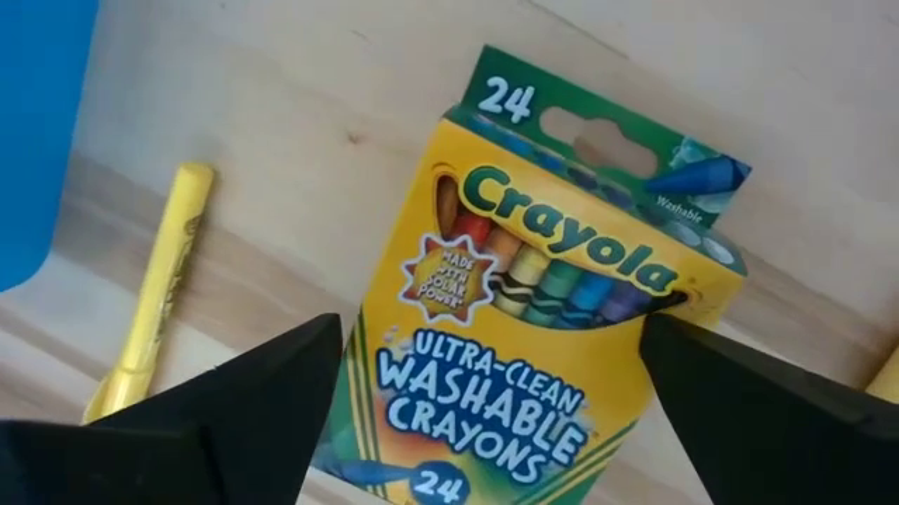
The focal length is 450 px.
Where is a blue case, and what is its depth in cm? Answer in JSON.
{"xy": [45, 25], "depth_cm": 10.8}
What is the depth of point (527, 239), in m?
0.099
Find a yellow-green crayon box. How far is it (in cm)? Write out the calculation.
Location: (492, 397)
Endpoints: (386, 249), (644, 368)
Size in pixels = √((644 - 386)² + (368 - 249)²) = 284 px
Actual size ≈ 6.5 cm
Distance from the camera = focal length · actual size / size in pixels = 450 · 6.5 / 284 = 10.3 cm
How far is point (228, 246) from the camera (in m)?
0.144
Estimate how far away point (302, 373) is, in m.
0.083
